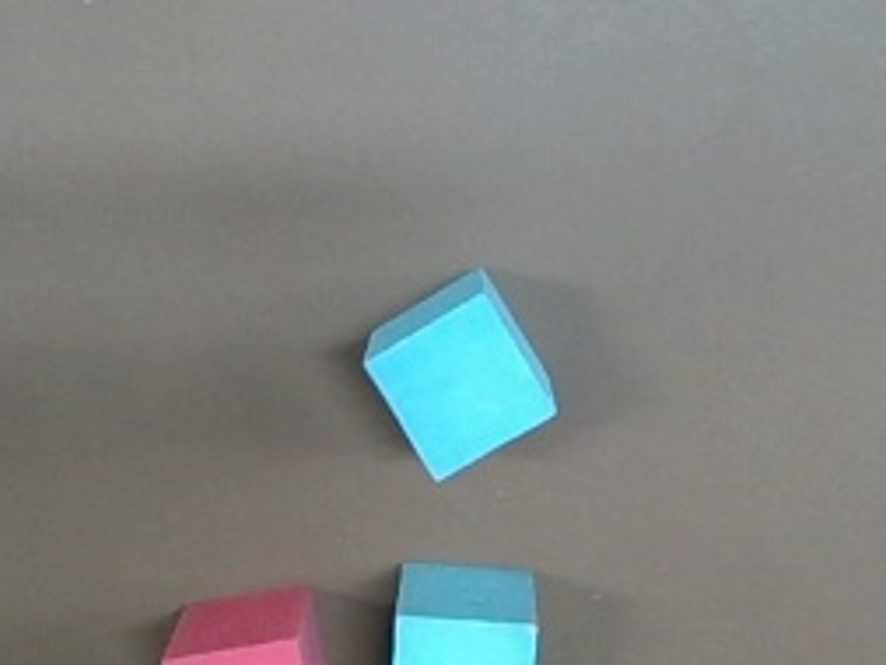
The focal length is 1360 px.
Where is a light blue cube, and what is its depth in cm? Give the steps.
Position in the image: (457, 369)
Edges: (394, 415), (523, 337)
Size in the image = √((523 − 394)² + (415 − 337)²) = 151 px
Actual size ≈ 6.3 cm
Depth = focal length × actual size / size in the image = 1360 × 6.3 / 151 = 56.7 cm
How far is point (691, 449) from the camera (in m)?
0.625
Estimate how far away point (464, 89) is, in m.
0.600
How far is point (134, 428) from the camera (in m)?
0.625
